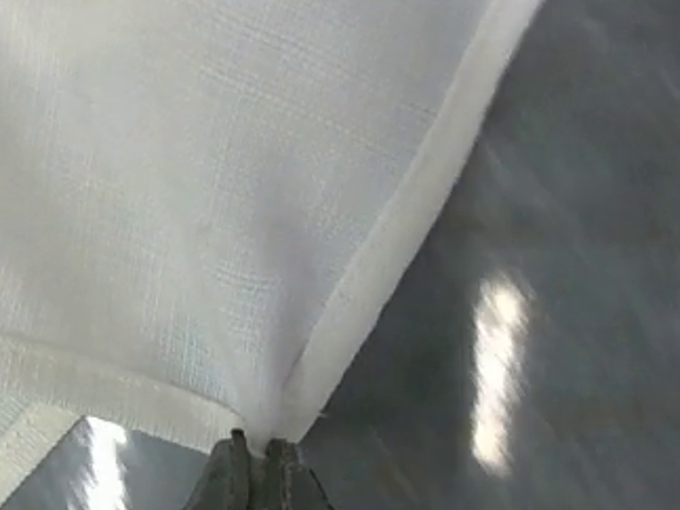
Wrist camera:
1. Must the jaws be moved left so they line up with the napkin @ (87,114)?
Yes.
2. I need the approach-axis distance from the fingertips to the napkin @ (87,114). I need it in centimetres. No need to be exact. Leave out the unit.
5
